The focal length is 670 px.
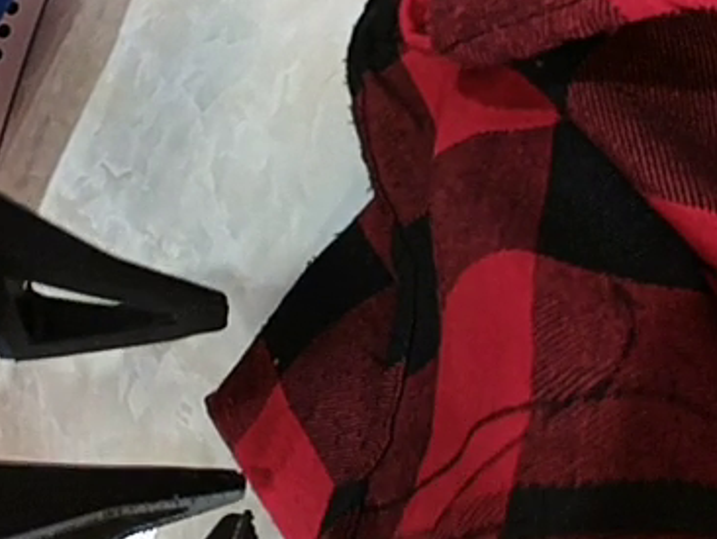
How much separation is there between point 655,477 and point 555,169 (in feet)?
0.217

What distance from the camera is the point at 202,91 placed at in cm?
25.7

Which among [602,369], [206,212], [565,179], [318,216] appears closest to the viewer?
[602,369]

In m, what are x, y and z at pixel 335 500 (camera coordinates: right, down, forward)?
(-0.005, 0.047, 0.131)

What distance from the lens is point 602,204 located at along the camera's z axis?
0.106 metres

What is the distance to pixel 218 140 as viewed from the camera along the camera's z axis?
9.78 inches

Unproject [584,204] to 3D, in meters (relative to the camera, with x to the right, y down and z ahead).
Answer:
(0.038, -0.011, 0.108)

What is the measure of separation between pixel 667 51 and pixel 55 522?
14.6cm

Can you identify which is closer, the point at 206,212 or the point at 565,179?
the point at 565,179

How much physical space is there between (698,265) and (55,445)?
305 mm

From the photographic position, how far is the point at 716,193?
0.089m

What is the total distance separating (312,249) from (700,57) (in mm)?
142

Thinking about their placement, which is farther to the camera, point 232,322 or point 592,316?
point 232,322

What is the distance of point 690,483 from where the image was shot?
0.064 metres

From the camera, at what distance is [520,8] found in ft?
0.329

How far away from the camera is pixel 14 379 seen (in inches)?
13.19

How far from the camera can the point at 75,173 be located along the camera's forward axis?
12.28 inches

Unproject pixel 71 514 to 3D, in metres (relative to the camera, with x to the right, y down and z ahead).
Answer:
(-0.060, 0.052, 0.126)

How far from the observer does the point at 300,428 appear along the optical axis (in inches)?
6.25

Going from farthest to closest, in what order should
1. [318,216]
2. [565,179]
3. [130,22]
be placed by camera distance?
[130,22] > [318,216] > [565,179]

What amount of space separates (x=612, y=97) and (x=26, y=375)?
1.066ft

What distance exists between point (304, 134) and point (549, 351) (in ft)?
0.511

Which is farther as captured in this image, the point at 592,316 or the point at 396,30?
the point at 396,30
